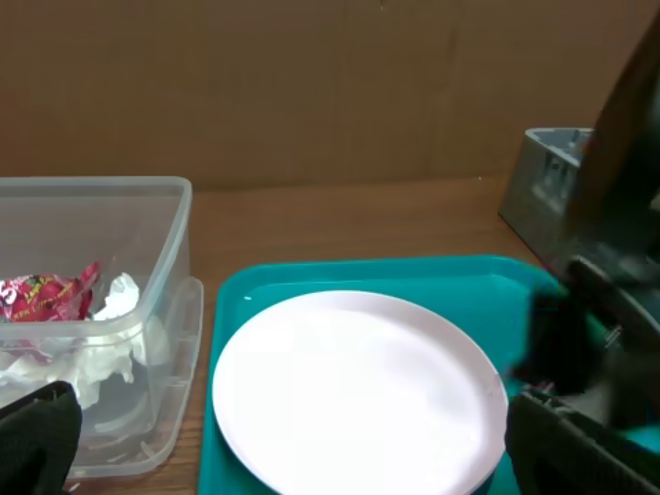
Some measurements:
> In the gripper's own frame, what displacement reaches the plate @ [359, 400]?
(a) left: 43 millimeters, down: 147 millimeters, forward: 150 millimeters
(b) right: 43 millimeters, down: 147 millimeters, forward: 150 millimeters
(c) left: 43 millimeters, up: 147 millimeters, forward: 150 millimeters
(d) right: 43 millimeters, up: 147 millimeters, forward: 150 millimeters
b
